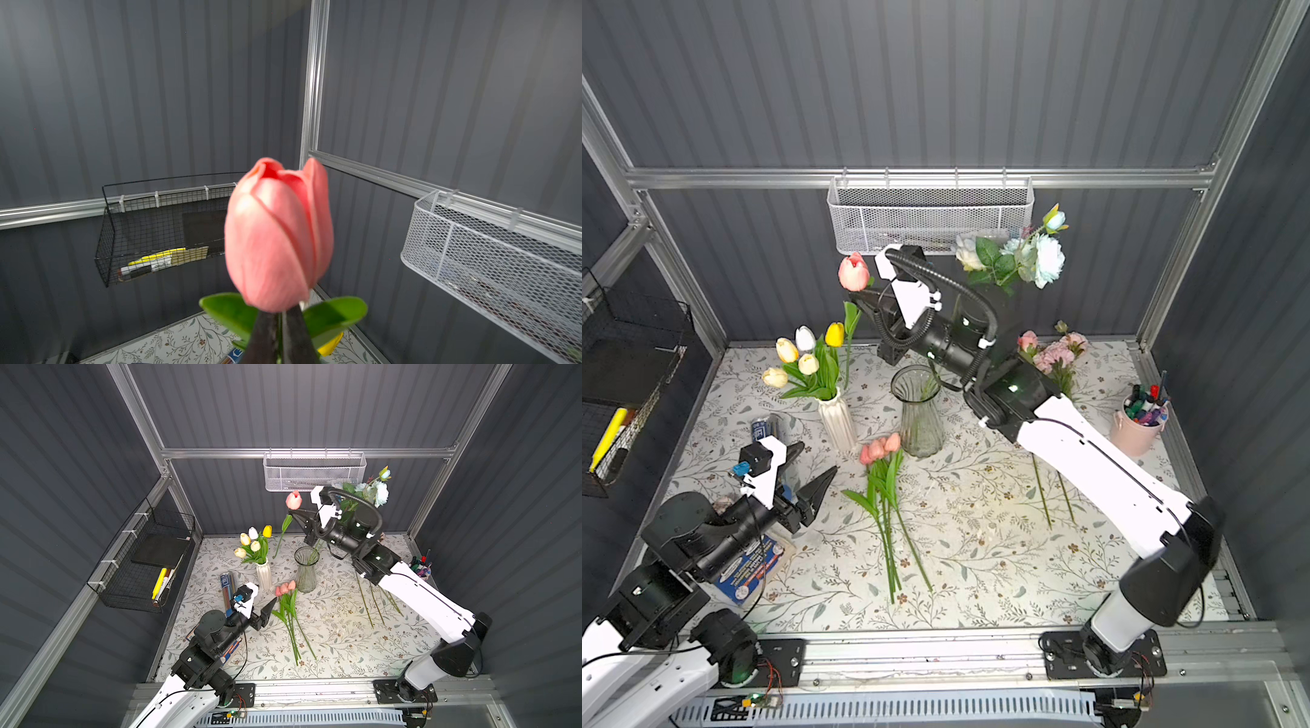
The distance between the lens and pixel (499, 128) is thirty-two centimetres.
The distance from pixel (130, 90) to pixel (111, 104) is five centimetres.
The camera is separated from pixel (111, 104) by forty-five centimetres.
The estimated depth of pixel (130, 90) from the camera is forty-six centimetres.
From the viewpoint of this photo, pixel (217, 268) is sixty-nine centimetres away.
The range from the camera to pixel (365, 240) is fifty-seven centimetres.
